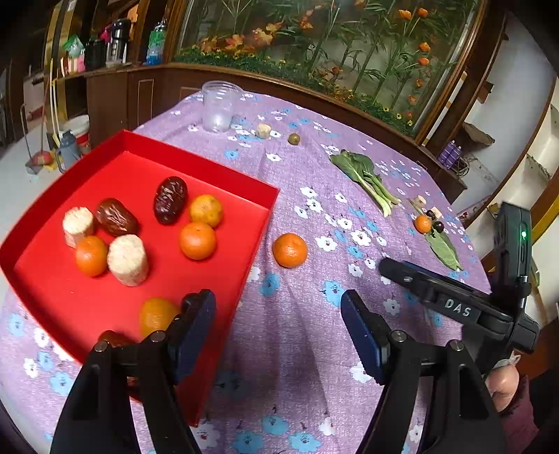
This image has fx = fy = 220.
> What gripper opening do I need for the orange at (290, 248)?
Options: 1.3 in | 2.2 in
1.3 in
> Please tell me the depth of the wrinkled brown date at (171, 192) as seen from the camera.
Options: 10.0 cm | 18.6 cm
18.6 cm
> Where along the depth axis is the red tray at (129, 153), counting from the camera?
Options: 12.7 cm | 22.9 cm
22.9 cm
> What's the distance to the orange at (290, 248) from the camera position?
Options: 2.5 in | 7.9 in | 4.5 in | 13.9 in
7.9 in
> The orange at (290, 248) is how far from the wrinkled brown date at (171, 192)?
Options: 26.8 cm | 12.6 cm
12.6 cm
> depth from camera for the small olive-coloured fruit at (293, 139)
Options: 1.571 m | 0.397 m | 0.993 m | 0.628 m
0.397 m
